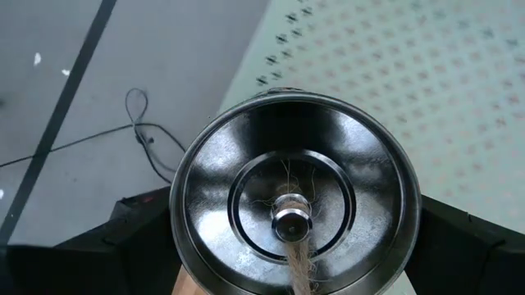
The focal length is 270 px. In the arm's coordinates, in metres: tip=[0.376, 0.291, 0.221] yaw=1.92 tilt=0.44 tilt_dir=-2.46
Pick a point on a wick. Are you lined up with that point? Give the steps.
Wick: at (299, 264)
Going straight down, the gripper lands at: (289, 196)
Gap right in the picture ≈ 0.005 m
Gap up in the picture ≈ -0.021 m
Picture right, in the arm's axes = (cos(yaw), sin(yaw)) = (cos(1.92), sin(1.92)) = (-0.342, 0.940)
Picture up, in the arm's axes = (-sin(yaw), cos(yaw)) = (-0.940, -0.342)
Move = gap right * picture right + gap up * picture up = 0.005 * (-0.342, 0.940) + (-0.021) * (-0.940, -0.342) = (0.018, 0.012) m
New position = tip + move = (0.376, 0.291) + (0.018, 0.012) = (0.394, 0.303) m
Distance to move = sqrt(0.018^2 + 0.012^2) = 0.022 m
Lined up (within 0.02 m)? 0.022 >= 0.02, so no
